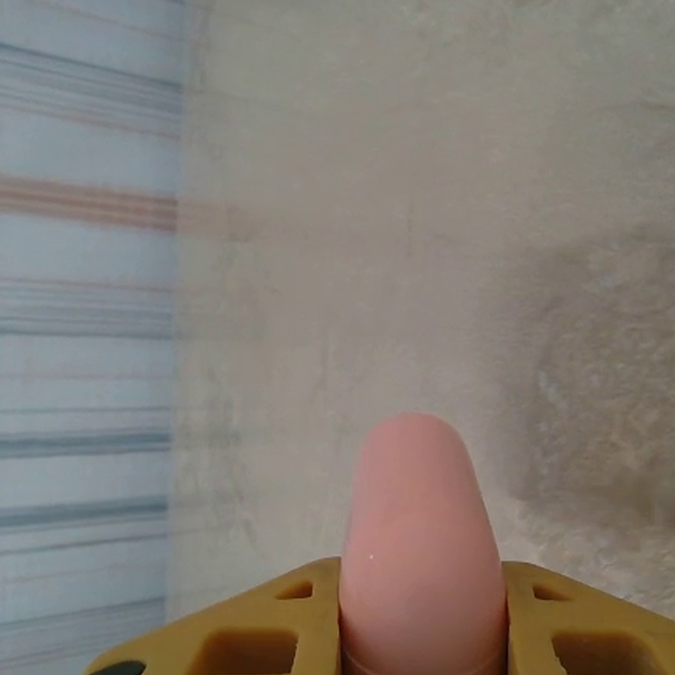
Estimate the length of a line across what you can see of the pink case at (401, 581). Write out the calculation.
Actual span ≈ 2.1 cm
Edges: (339, 581), (503, 581)
Apparent span = 503 − 339 = 164 px
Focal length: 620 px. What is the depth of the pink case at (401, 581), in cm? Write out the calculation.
Depth = focal length × actual span ÷ apparent span = 620 × 2.1 ÷ 164 = 7.9 cm
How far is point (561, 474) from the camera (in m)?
0.128
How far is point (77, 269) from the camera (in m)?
0.566
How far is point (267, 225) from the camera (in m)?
0.308
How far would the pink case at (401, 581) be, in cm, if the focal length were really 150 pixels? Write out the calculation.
Depth = focal length × actual span ÷ apparent span = 150 × 2.1 ÷ 164 = 1.9 cm
